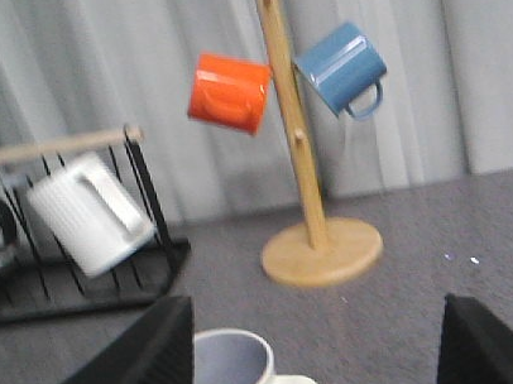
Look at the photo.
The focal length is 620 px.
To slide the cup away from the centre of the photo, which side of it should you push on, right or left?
right

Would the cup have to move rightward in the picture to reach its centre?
yes

